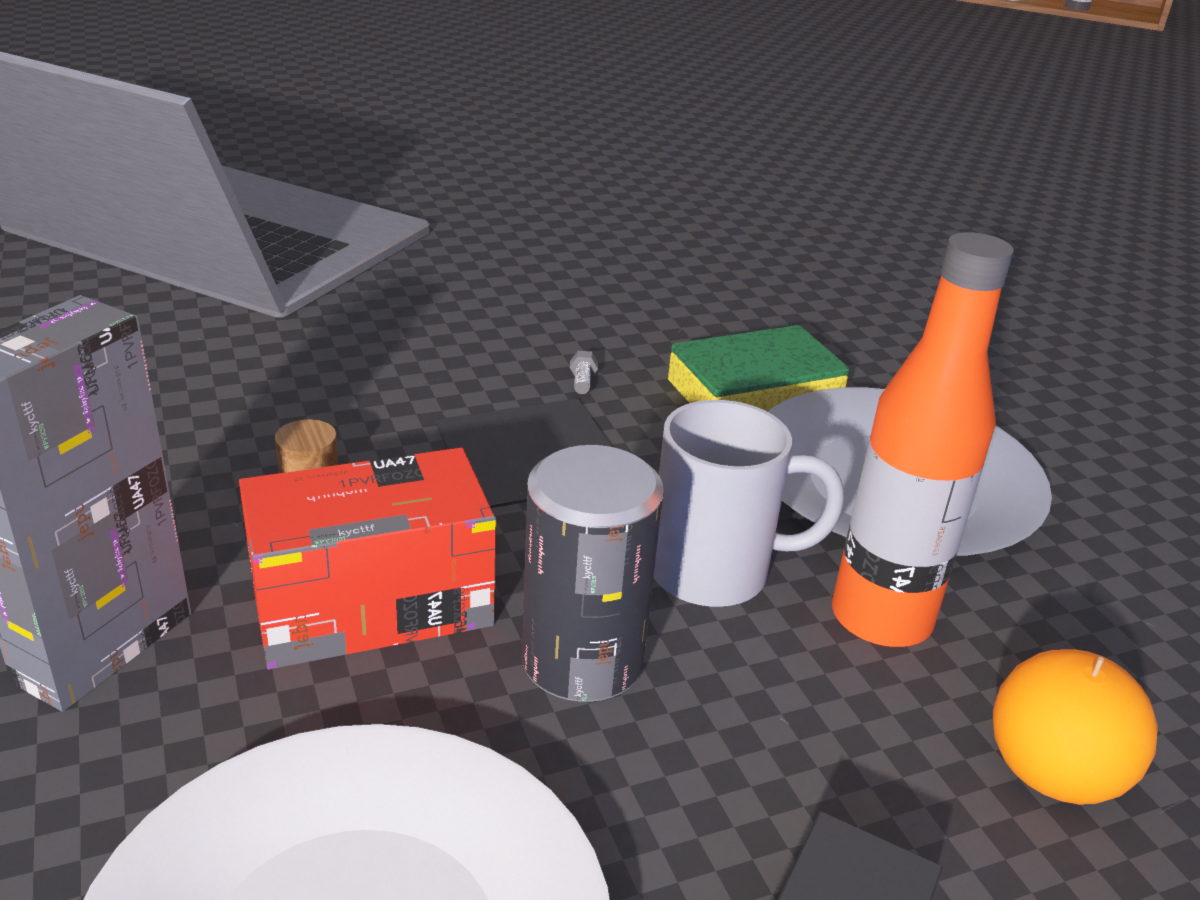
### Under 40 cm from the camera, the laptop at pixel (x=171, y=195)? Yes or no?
No.

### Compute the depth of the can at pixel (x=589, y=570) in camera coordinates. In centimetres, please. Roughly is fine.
54 cm.

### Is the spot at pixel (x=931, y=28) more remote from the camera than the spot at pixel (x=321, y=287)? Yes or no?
Yes.

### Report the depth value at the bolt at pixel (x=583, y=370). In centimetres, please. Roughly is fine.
85 cm.

